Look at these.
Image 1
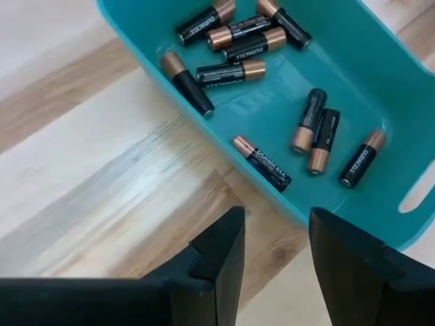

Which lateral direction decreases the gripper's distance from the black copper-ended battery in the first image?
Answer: right
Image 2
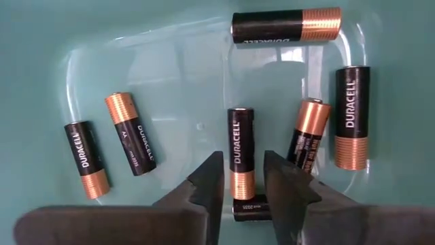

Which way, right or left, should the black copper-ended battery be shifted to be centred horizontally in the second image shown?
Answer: left
